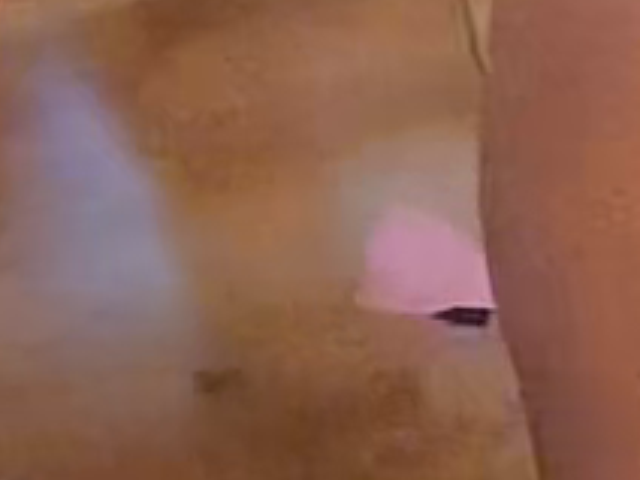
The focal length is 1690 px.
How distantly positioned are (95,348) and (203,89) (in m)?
0.116

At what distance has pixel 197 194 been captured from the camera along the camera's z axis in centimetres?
70.1

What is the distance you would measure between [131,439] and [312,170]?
136 mm

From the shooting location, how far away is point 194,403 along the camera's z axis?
0.712 metres

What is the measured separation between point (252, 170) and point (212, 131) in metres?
0.023

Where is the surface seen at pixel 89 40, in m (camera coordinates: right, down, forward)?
(-0.093, -0.080, 0.683)

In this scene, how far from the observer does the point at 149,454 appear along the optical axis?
707 mm

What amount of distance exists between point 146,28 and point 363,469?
20.8 cm

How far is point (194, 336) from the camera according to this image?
27.95 inches

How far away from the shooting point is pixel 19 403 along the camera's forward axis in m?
0.692

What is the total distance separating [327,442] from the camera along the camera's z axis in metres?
0.723

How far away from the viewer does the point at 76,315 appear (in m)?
0.698

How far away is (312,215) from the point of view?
70.9 centimetres

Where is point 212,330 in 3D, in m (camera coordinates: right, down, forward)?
(-0.045, 0.038, 0.711)

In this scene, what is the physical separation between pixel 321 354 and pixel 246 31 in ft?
0.456

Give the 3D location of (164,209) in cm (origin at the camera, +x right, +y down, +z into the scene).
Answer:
(-6.4, -1.3, 70.0)

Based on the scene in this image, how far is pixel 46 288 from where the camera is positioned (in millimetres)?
693

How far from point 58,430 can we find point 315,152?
15.7 cm
